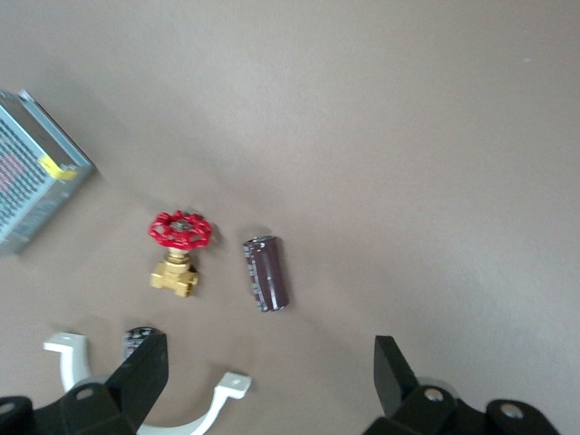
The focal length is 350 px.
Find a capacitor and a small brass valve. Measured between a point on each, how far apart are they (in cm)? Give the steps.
Capacitor: pixel (266, 274), depth ~ 30.0 cm
Small brass valve: pixel (178, 255), depth ~ 30.7 cm
Gap across the image ~ 7.9 cm
Depth gap = 30.7 - 30.0 = 0.7 cm
Distance = sqrt(gap across the image**2 + depth gap**2) = sqrt(7.9**2 + 0.7**2) = 7.9 cm
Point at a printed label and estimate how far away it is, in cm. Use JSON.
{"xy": [9, 172], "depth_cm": 30.4}
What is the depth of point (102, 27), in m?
0.313
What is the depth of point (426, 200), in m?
0.300
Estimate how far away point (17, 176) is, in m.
0.302
